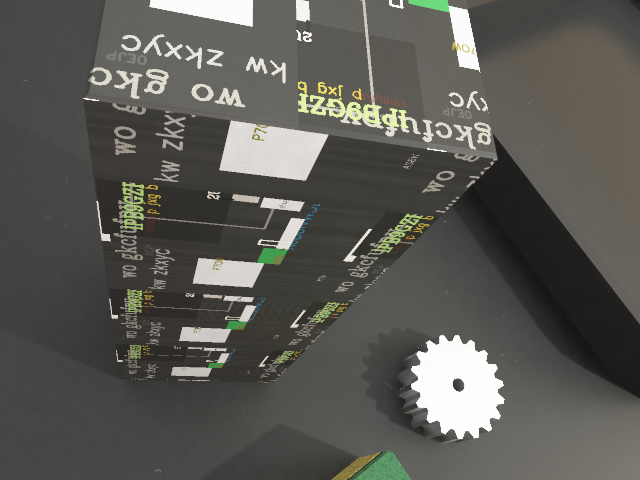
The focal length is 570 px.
Question: What distance is there between the gear at (450,389) and the box at (269,167)? [mm] Leave out the unit.
Answer: 212

Question: Can you estimate how wide the gear actually is? [mm] Leave out the unit.
Answer: 51

Question: Camera-wise, the gear or the box at (269,167), which is closer?
Answer: box

